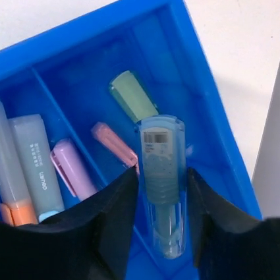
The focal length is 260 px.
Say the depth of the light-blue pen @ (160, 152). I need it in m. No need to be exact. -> 0.13 m, roughly.
